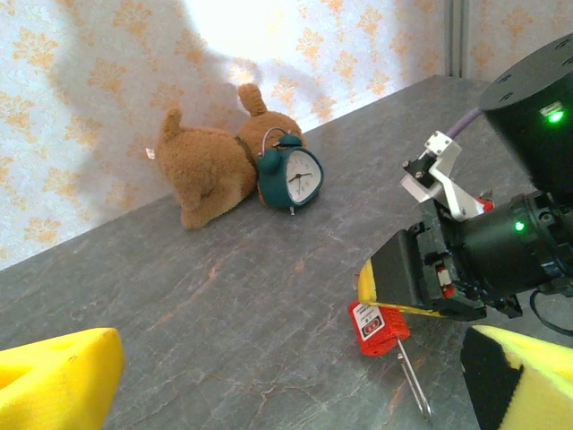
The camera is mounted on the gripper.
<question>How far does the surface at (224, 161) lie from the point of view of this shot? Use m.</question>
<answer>0.508 m</answer>
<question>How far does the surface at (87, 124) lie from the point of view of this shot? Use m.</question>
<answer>0.562 m</answer>
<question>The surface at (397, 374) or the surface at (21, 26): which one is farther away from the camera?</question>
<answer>the surface at (21, 26)</answer>
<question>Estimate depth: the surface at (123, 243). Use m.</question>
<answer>0.562 m</answer>
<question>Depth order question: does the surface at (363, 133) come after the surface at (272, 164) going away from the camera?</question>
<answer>yes</answer>
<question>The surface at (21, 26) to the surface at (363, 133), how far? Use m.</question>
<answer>0.552 m</answer>
